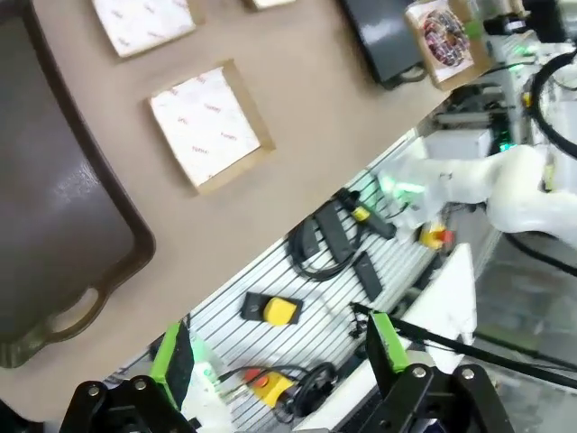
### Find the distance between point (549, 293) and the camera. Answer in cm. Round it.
244 centimetres

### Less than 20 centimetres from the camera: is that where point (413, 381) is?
Yes

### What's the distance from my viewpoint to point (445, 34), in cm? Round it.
39 centimetres

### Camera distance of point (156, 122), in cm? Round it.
37 centimetres

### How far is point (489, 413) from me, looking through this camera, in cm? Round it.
7 centimetres

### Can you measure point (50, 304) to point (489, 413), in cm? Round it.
44 centimetres

